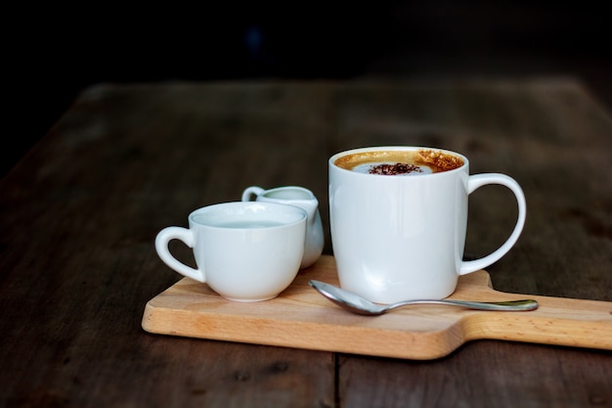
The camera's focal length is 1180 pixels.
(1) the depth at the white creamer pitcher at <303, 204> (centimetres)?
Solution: 77.9 cm
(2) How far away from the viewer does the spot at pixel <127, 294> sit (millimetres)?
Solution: 781 mm
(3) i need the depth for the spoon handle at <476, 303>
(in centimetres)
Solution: 70.6 cm
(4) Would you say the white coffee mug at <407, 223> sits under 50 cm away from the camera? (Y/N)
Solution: N
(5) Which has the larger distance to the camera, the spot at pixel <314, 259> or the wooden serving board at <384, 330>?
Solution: the spot at pixel <314, 259>
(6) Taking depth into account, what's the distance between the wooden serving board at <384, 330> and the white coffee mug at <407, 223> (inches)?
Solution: 2.7 in
